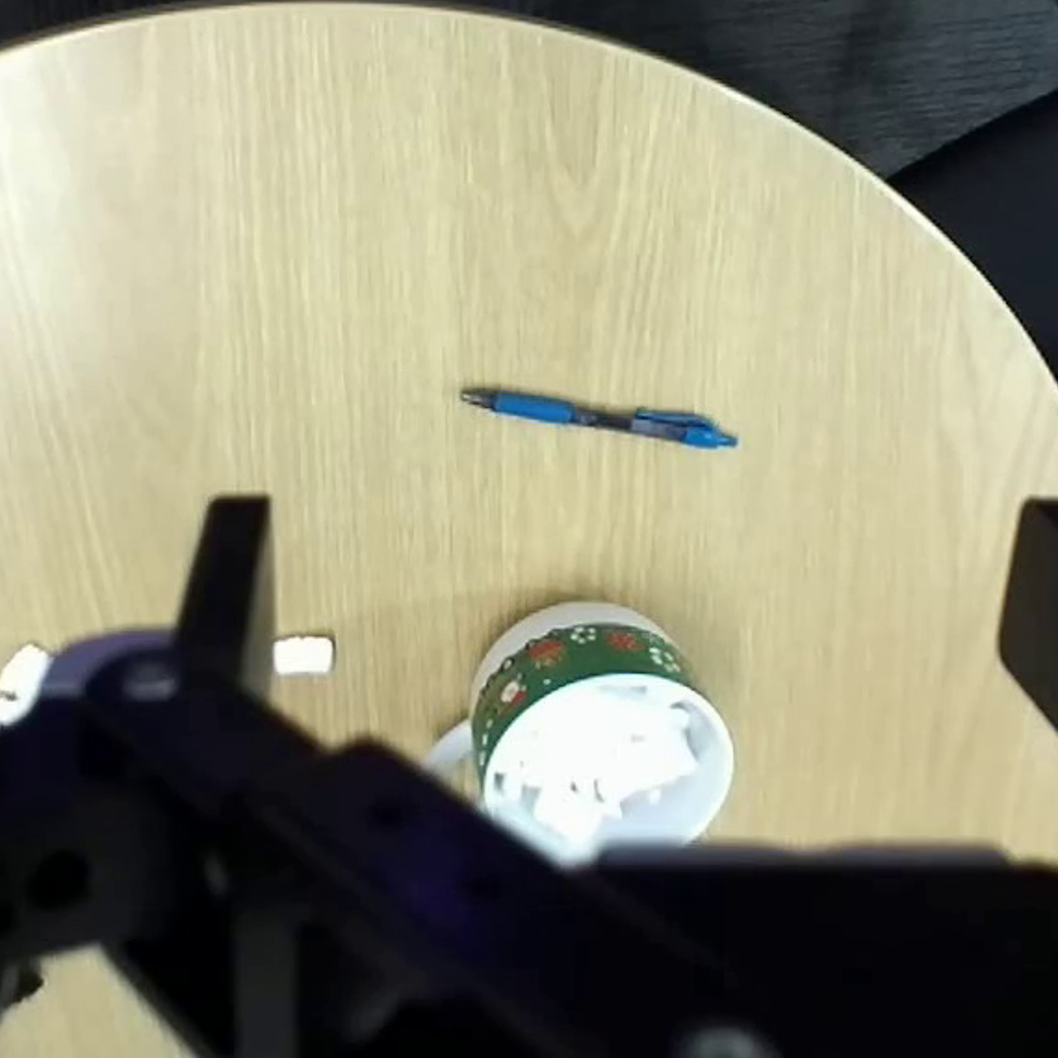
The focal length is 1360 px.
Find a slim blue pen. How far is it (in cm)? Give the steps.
Position in the image: (600, 422)
Opposite edges: (463, 392), (736, 437)
Apparent span = sqrt((736 - 463)^2 + (437 - 392)^2) = 277 px
True span ≈ 14.0 cm
Distance = focal length * true span / apparent span = 1360 * 14.0 / 277 = 68.7 cm
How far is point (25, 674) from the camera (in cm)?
69.0
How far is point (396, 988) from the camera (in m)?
0.08
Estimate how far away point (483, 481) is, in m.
0.68
